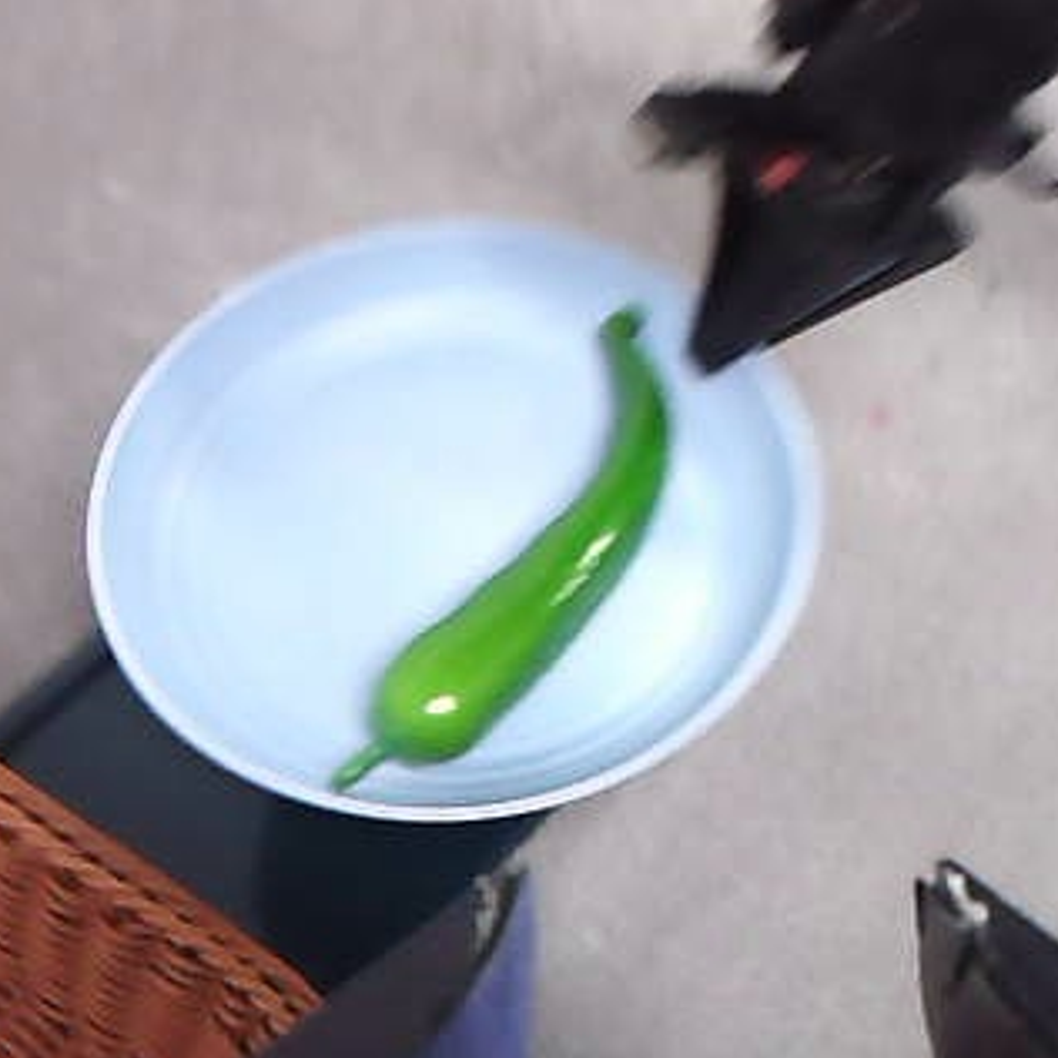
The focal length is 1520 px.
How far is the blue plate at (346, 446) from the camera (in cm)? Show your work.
Real span ≈ 22.6 cm
Edge pixels: (88, 520), (818, 520)
Apparent span = 818 − 88 = 730 px
Depth = focal length × real span ÷ apparent span = 1520 × 22.6 ÷ 730 = 47.1 cm
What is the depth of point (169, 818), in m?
0.472
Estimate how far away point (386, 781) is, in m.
0.453
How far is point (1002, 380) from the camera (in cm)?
59.9
